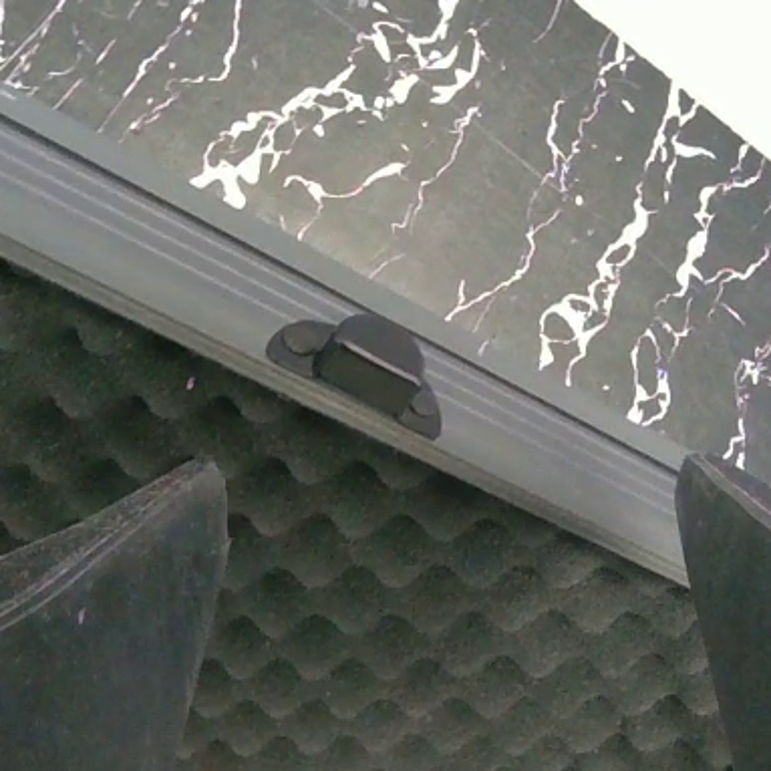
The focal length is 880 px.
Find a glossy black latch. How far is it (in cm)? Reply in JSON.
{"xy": [359, 355], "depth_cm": 14.9}
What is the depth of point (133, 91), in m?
0.338
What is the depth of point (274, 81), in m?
0.356
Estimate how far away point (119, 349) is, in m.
0.172
